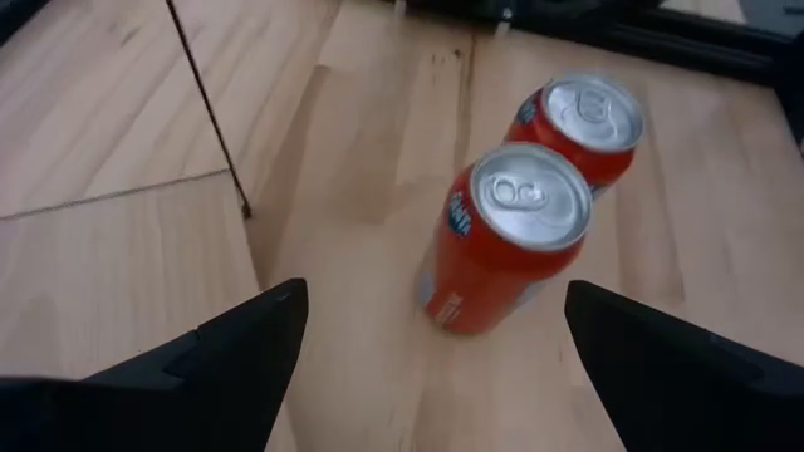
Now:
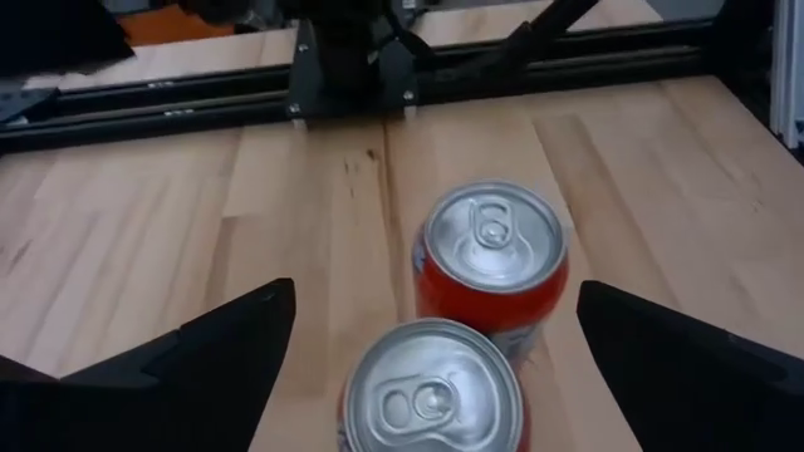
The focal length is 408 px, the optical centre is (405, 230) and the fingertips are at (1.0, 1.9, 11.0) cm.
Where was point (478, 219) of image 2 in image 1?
[582, 99]
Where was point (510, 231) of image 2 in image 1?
[604, 114]
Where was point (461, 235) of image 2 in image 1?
[567, 106]
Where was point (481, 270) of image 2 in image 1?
[577, 132]
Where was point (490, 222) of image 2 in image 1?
[590, 104]
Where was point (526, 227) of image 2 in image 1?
[615, 117]
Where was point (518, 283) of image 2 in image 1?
[602, 147]
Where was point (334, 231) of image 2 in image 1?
[413, 107]
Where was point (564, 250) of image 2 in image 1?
[638, 141]
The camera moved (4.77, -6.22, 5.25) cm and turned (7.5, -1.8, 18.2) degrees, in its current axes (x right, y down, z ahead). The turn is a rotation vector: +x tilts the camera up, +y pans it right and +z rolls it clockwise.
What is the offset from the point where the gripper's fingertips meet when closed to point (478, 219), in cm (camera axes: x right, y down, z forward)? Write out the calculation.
Match in image 1: (582, 99)
Lens distortion: small
Without the rotation = (582, 99) rotated by (-7.5, 1.8, -18.2) degrees = (549, 105)
Shift in y = 105 - 219 = -114 px
Pixels from centre = 105 - 230 = -125 px
Depth = (focal length * move down - pixels from centre * move ahead) / shift = (408 * (-6.22) - (-125) * 5.25) / (-114) = (-2537.76 - (-656.25)) / (-114) = -1881.51 / (-114) = 16.5 cm
Right of the camera = (x - centre x) * depth / focal length = (478 - 405) * 16.5 / 408 = 3.0 cm
Down from the camera = (y - centre y) * depth / focal length = (219 - 230) * 16.5 / 408 = -0.4 cm
From the fingertips = (right, down, depth) - fingertips = (3.0, -0.4, 16.5) - (1.0, 1.9, 11.0) = (2.0, -2.3, 5.5) cm
Between the fingers? no
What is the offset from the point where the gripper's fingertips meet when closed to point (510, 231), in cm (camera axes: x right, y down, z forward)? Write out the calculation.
Match in image 1: (604, 114)
Lens distortion: small
Without the rotation = (604, 114) rotated by (-7.5, 1.8, -18.2) degrees = (575, 112)
Shift in y = 112 - 231 = -119 px
Pixels from centre = 112 - 230 = -118 px
Depth = (focal length * move down - pixels from centre * move ahead) / shift = (408 * (-6.22) - (-118) * 5.25) / (-119) = (-2537.76 - (-619.5)) / (-119) = -1918.26 / (-119) = 16.1 cm
Right of the camera = (x - centre x) * depth / focal length = (510 - 405) * 16.1 / 408 = 4.1 cm
Down from the camera = (y - centre y) * depth / focal length = (231 - 230) * 16.1 / 408 = 0.0 cm
From the fingertips = (right, down, depth) - fingertips = (4.1, 0.0, 16.1) - (1.0, 1.9, 11.0) = (3.1, -1.9, 5.1) cm
Between the fingers? no
